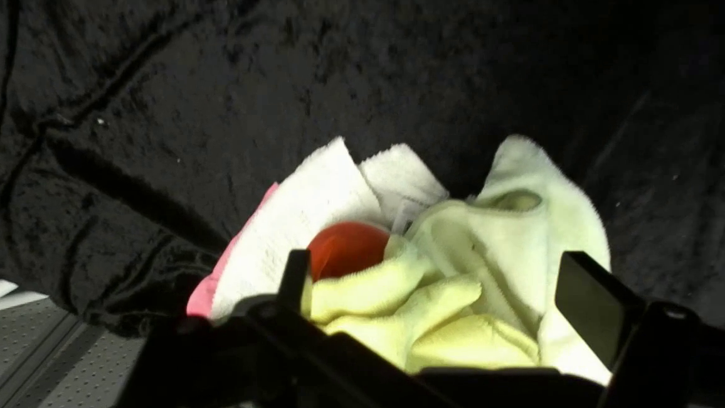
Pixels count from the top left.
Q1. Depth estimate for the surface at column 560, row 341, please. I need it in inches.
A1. 12.2 inches.

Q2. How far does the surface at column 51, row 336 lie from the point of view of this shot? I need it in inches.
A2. 37.7 inches.

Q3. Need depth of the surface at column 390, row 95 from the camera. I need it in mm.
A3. 345 millimetres.

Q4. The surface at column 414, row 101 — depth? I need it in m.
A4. 0.344 metres.

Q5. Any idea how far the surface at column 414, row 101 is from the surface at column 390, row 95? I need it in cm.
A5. 1.9 centimetres.

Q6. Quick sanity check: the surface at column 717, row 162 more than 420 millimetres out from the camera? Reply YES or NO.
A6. NO.

